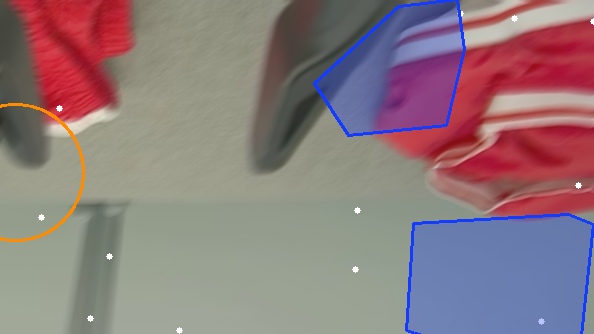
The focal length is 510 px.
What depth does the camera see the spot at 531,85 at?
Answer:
267 mm
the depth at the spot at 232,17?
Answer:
257 mm
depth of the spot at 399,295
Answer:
703 mm
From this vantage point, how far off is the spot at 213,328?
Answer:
662 mm
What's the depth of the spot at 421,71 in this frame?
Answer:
254 mm
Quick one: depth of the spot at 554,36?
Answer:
239 mm
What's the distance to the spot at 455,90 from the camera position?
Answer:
273 mm
